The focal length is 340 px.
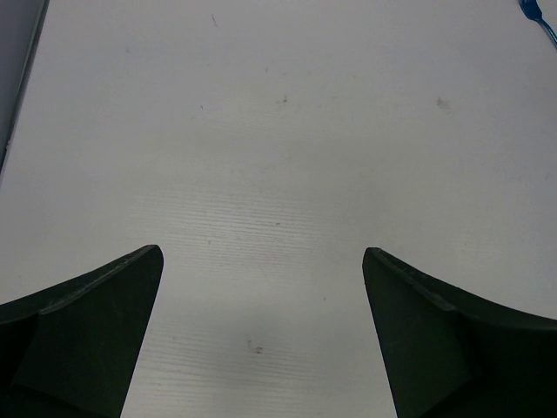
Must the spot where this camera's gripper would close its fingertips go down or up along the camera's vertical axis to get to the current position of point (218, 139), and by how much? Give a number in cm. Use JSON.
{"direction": "up", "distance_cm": 9.9}

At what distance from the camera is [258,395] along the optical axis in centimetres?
32.8

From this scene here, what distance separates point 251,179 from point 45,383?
303 mm

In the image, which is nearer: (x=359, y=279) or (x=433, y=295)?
(x=433, y=295)

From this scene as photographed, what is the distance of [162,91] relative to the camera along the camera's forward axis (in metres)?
0.382

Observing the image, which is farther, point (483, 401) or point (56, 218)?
point (56, 218)

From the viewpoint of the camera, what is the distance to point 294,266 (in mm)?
353

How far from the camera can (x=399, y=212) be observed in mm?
371

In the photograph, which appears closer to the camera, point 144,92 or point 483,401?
point 483,401

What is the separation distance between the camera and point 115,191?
35.7 centimetres

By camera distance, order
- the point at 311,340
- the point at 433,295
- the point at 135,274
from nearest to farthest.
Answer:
the point at 433,295 < the point at 135,274 < the point at 311,340

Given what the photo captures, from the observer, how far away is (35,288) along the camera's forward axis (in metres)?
0.332

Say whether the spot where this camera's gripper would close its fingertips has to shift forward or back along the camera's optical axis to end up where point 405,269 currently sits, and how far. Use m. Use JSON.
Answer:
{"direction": "back", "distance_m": 0.038}

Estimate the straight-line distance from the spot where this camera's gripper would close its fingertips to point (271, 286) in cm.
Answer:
20.6

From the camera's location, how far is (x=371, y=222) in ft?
1.202

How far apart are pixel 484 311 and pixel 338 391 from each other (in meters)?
0.299

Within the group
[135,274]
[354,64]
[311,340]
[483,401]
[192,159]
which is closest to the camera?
[483,401]

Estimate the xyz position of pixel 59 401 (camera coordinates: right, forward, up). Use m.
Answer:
(-0.052, 0.080, -0.045)

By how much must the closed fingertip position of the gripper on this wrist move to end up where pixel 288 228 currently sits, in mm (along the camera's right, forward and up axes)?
(20, 210, 2)

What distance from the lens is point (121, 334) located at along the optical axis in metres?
0.111

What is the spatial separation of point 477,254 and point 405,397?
325mm

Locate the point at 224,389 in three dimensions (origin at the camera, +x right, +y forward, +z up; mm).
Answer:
(-48, 327, -169)

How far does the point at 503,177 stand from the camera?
392mm

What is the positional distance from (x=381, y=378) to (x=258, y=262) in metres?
0.170

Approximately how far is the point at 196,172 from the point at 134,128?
0.281 ft

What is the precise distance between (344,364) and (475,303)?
0.286 meters

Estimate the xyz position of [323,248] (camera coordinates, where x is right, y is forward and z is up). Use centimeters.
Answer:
(5.1, 35.8, -3.6)
